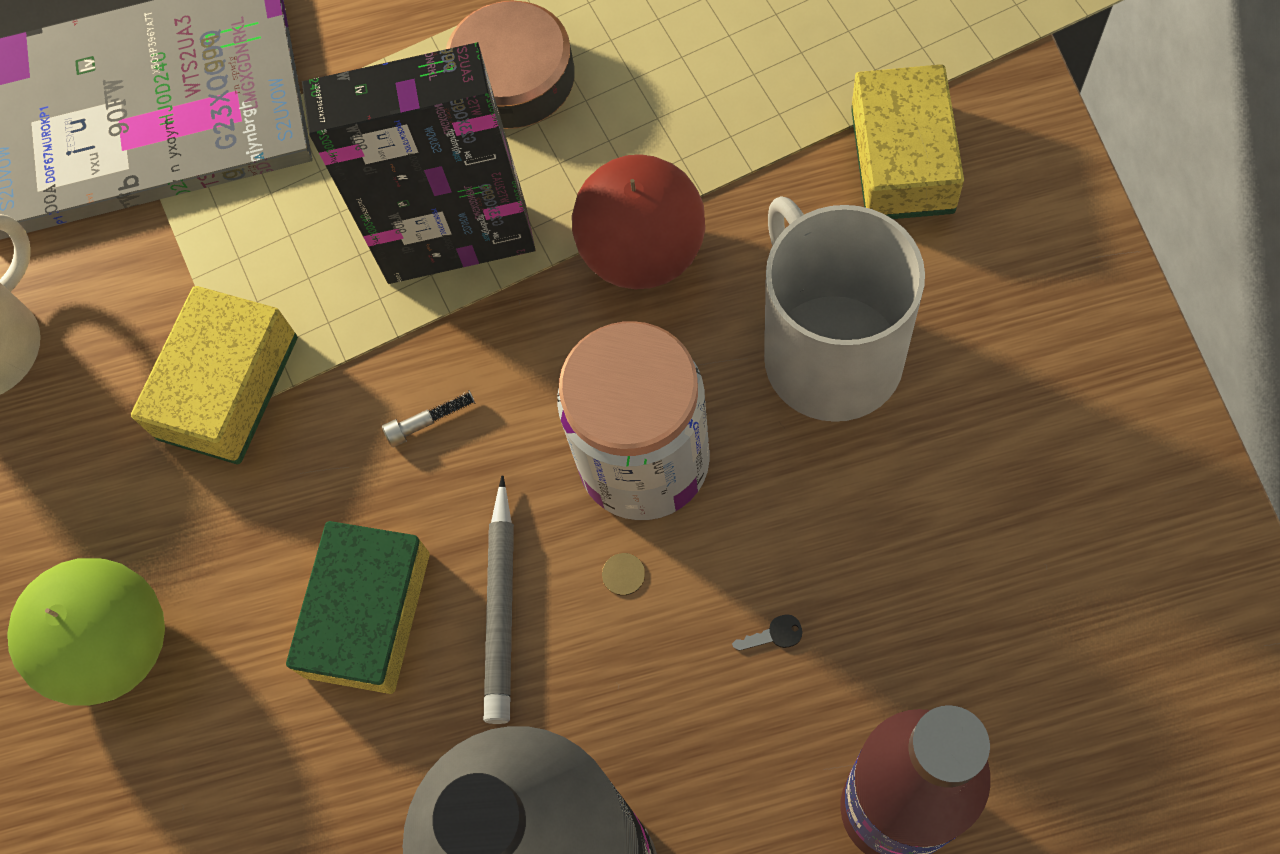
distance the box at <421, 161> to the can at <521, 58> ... 17.0 cm
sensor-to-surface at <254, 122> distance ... 94.0 cm
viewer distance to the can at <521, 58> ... 91.8 cm
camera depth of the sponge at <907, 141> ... 86.6 cm
